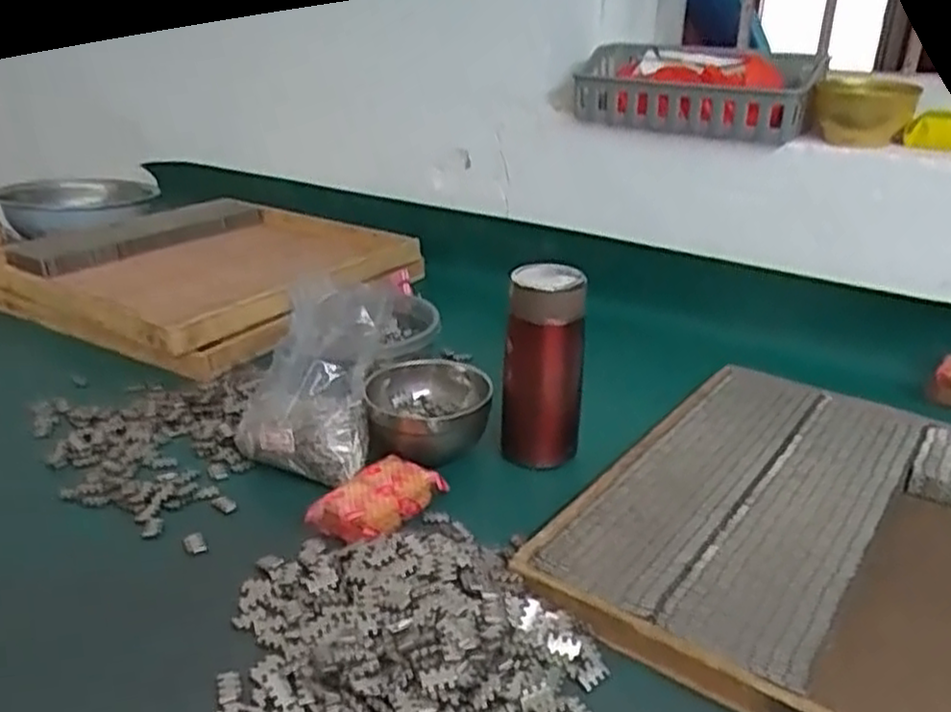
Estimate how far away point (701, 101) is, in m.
0.832
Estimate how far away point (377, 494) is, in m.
0.565
